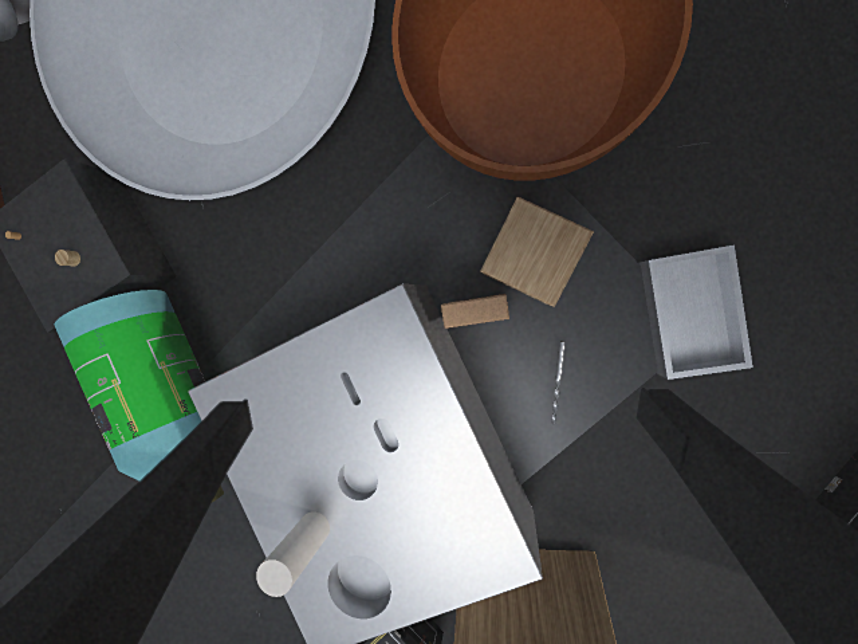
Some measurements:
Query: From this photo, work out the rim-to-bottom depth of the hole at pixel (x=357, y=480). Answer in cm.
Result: 0.9
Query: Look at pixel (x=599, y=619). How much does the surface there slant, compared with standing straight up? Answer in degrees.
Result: 20
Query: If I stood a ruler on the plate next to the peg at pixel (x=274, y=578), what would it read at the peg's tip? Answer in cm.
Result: 4.3
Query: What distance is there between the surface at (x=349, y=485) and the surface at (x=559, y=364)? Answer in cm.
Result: 14.1
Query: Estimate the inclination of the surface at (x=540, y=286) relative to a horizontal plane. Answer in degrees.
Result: 0
